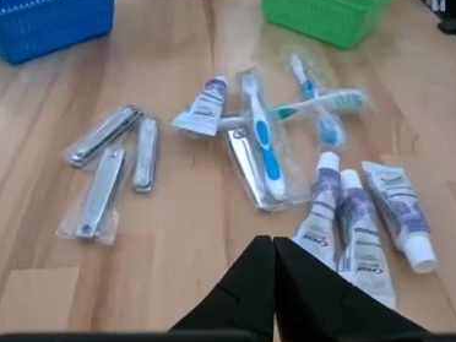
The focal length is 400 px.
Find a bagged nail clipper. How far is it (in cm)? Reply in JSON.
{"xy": [118, 123], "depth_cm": 33.5}
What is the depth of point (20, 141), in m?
0.329
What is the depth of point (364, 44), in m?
0.492
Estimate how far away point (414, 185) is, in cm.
32.0
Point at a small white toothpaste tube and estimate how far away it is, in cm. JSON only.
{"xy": [396, 199], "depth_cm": 27.9}
